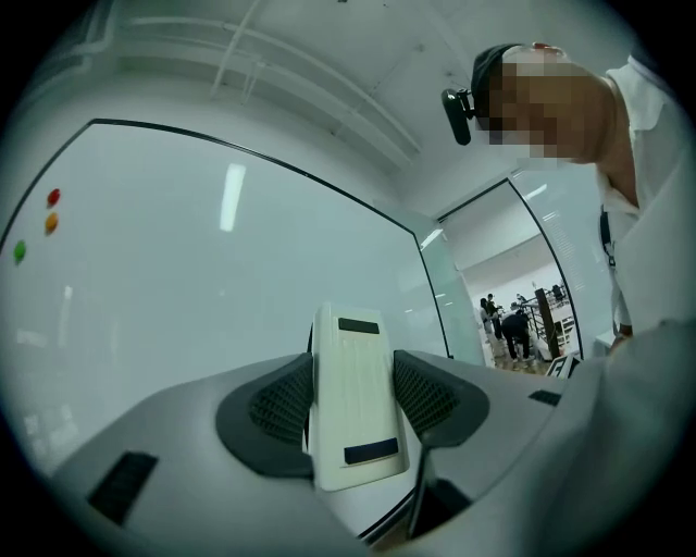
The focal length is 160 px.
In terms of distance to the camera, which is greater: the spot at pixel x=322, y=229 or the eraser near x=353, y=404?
The spot at pixel x=322, y=229.
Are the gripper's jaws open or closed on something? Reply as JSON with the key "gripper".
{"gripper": "closed"}
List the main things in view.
Whiteboard, coloured magnets, white eraser, gripper jaws, people, ceiling pipes
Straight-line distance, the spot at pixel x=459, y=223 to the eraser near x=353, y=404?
Looks like 3.645 m.
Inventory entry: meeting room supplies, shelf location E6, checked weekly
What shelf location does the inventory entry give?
The shelf location given is E6.
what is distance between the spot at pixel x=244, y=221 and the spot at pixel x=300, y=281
It's about 0.147 m.
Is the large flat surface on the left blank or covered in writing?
Blank
